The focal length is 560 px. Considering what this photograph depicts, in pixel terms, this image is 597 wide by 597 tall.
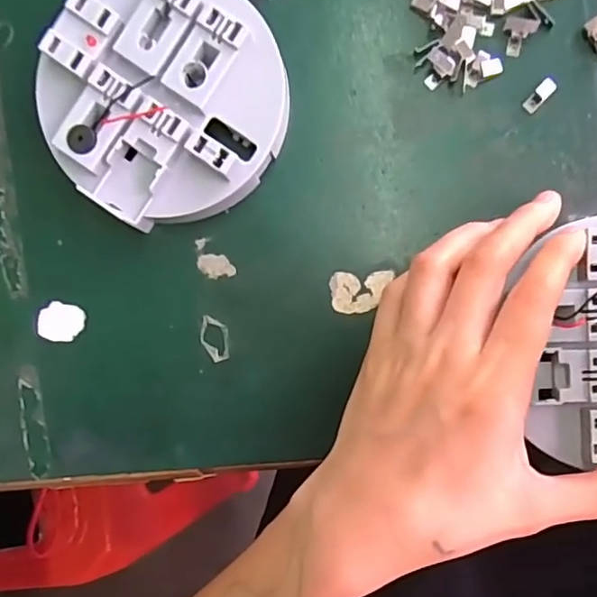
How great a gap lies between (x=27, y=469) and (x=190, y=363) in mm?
89

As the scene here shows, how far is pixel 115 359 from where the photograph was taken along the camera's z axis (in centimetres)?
25.8

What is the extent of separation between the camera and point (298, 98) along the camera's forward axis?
10.12 inches

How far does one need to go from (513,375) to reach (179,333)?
0.14 meters

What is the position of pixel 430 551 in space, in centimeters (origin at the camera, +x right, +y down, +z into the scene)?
(4.8, 9.2, 19.4)

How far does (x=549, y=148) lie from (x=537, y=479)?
141 millimetres

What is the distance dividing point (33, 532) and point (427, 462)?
0.49m

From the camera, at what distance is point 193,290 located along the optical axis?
0.26 meters

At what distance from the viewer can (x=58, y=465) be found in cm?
25.5

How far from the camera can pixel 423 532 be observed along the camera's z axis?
192 mm

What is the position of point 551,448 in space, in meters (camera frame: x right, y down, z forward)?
(0.103, 0.061, 0.220)

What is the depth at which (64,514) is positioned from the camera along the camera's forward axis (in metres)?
0.55

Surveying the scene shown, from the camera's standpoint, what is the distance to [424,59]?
0.811 feet

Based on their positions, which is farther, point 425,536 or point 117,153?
point 117,153

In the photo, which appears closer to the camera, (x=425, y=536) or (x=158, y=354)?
(x=425, y=536)

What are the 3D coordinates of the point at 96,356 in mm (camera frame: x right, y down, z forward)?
(-92, 27, 259)

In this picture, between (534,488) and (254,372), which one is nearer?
(534,488)

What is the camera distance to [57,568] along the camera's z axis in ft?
1.83

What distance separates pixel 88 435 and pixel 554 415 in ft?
0.66

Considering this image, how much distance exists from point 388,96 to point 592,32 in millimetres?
89

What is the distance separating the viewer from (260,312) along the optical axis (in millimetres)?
252
